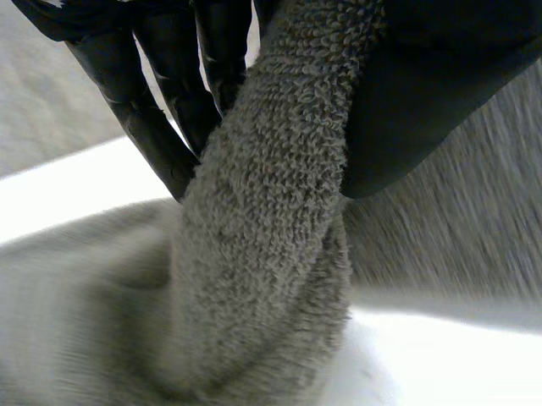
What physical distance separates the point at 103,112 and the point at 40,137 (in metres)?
0.098

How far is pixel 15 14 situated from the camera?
0.442 m

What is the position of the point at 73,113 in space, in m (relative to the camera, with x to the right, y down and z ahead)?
(-0.308, -0.143, 0.511)

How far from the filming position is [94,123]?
0.533 metres

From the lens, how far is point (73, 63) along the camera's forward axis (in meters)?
0.491

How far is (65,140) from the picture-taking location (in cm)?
51.6

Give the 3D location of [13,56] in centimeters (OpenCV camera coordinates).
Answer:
(-35.2, -20.5, 45.1)

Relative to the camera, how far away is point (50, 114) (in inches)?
19.44

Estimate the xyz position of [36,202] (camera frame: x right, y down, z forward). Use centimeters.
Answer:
(-28.2, -0.4, 39.6)

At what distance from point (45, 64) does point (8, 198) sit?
20.1 centimetres

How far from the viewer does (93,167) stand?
18.45 inches

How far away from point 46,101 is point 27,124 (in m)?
0.043

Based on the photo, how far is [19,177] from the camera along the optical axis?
47.4 centimetres

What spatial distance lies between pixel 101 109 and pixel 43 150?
0.346 feet

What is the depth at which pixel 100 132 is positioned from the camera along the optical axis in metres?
0.541

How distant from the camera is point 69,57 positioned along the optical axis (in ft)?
1.594
